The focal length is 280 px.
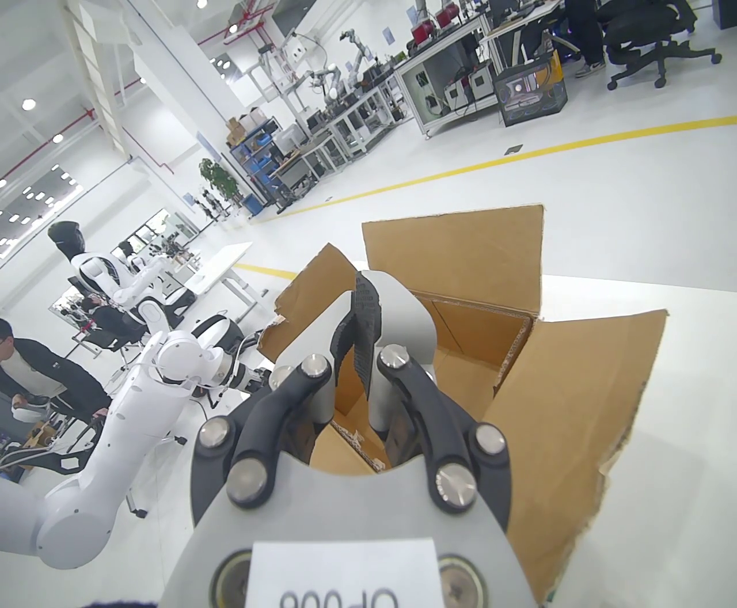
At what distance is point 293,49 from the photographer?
17.523 feet

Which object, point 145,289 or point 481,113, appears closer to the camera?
point 145,289

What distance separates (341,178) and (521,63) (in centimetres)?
289.6

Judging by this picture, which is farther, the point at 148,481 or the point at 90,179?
the point at 90,179

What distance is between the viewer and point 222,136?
5586 millimetres

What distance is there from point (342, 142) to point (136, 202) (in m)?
4.988

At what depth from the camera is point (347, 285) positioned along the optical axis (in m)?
0.532

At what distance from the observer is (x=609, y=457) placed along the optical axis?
0.170 meters

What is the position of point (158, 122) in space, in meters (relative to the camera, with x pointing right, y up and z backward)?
(-4.562, 3.849, -5.977)

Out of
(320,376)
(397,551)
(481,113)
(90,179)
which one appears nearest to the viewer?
(397,551)

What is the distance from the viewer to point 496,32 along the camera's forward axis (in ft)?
6.723

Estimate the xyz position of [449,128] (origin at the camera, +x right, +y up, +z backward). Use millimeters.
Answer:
(1082, 1998, -3276)

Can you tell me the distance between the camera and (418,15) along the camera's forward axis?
2883mm

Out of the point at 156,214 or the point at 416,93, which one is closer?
the point at 416,93

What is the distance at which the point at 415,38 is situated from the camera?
2937 mm

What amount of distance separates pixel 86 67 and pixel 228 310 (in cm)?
681.0

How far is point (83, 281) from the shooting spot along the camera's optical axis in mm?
1506

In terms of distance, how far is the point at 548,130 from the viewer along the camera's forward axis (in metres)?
2.011

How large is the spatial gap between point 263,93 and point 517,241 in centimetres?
652.4

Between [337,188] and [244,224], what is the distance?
293.2 centimetres

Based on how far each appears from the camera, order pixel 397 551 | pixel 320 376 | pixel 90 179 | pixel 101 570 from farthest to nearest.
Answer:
1. pixel 90 179
2. pixel 101 570
3. pixel 320 376
4. pixel 397 551

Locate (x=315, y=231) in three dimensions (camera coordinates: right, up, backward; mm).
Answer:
(-573, 781, -3517)

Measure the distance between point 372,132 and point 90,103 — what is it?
674.6 cm
